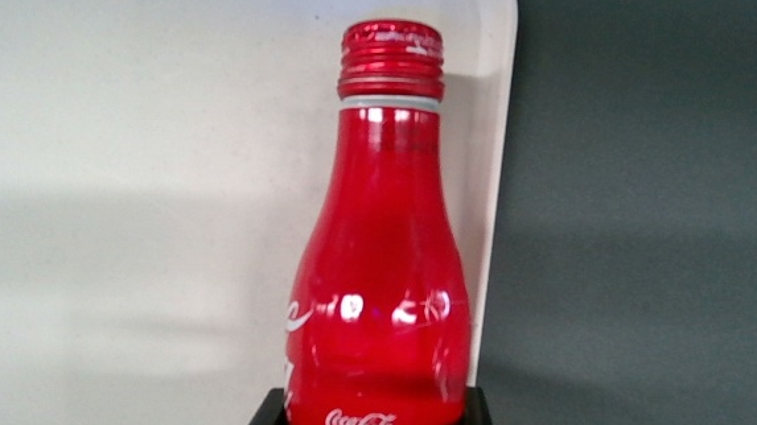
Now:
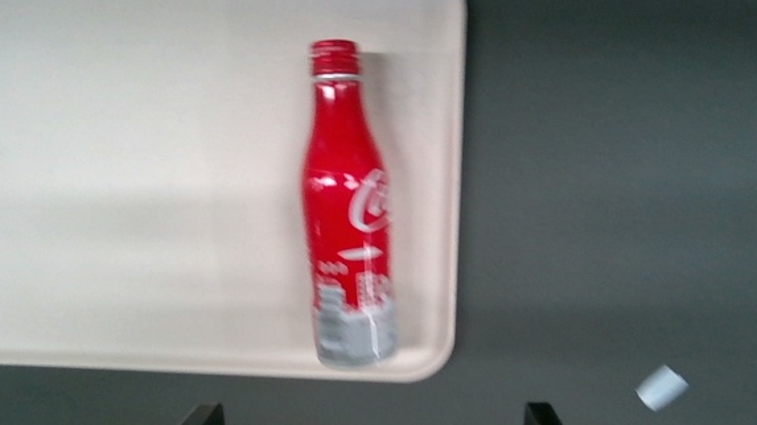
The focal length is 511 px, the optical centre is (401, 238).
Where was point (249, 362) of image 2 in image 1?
out of view
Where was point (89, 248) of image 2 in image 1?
out of view
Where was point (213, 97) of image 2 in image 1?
[49, 134]
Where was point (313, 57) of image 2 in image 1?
moved
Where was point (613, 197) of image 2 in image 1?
[735, 361]
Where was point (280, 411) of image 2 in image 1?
out of view
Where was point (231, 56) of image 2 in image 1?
[91, 64]
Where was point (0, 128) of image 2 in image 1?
out of view
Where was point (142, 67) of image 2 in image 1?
out of view
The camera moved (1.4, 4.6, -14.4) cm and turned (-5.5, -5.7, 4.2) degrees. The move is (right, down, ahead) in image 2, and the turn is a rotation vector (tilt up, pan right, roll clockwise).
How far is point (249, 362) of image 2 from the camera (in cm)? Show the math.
Same point in image 1: out of view, so can't triangulate
Depth by eye ≈ 36.5 cm
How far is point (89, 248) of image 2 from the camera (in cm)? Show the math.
Same point in image 1: out of view, so can't triangulate
Depth by eye ≈ 35.3 cm
